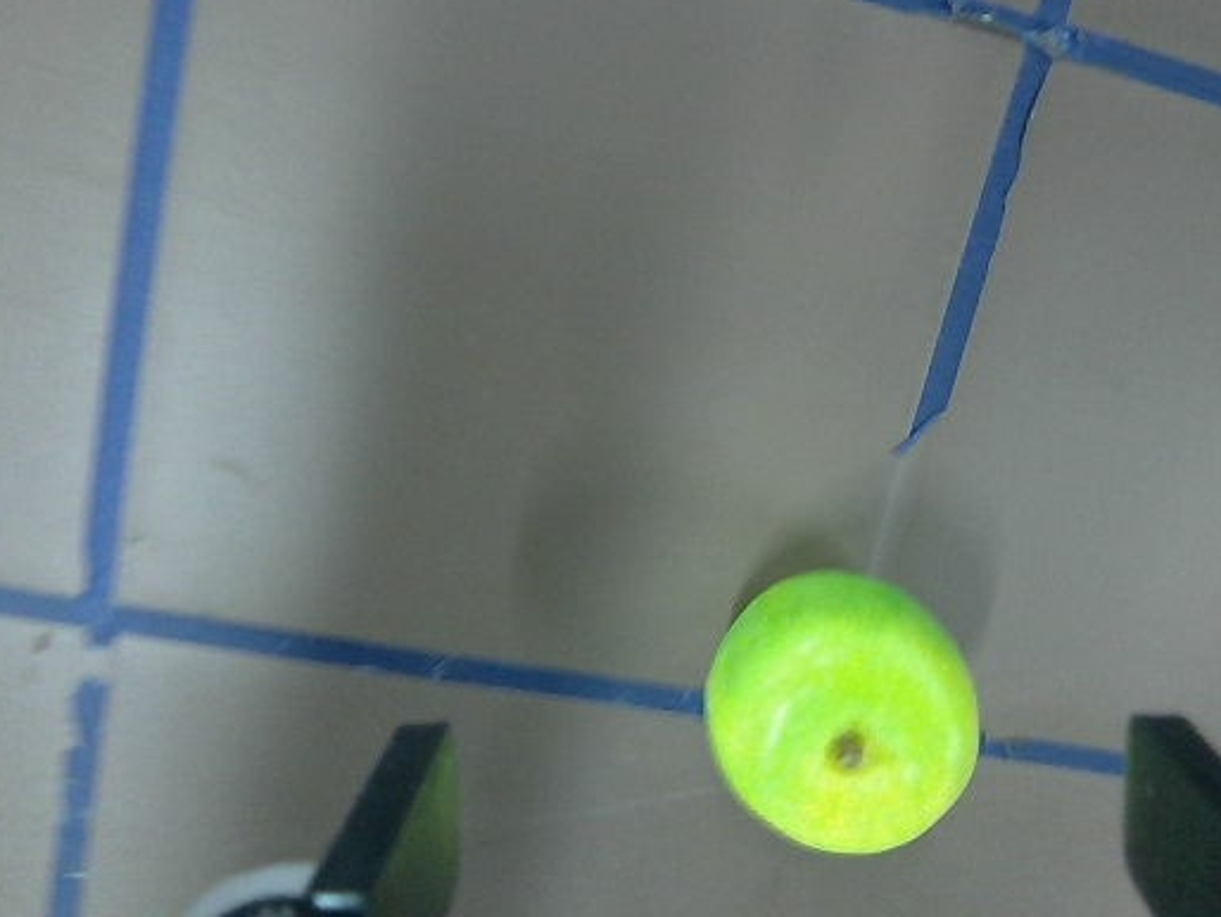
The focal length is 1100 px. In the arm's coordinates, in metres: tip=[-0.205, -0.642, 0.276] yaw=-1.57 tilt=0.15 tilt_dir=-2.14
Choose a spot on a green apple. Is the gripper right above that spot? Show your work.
Green apple: at (842, 692)
Where the gripper would land: (660, 406)
Error right in the picture ≈ 0.046 m
Error up in the picture ≈ -0.075 m
Picture right, in the arm's axes = (cos(yaw), sin(yaw)) = (cos(-1.57), sin(-1.57)) = (0.001, -1.000)
Picture up, in the arm's axes = (-sin(yaw), cos(yaw)) = (1.000, 0.001)
Move = error right × picture right + error up × picture up = 0.046 × (0.001, -1.000) + (-0.075) × (1.000, 0.001) = (-0.075, -0.046) m
Goal = tip + move = (-0.205, -0.642) + (-0.075, -0.046) = (-0.280, -0.688) m
Length of the move = √((-0.075)² + (-0.046)²) = 0.088 m
Lined up (within 0.02 m)? 0.088 ≥ 0.02, so no
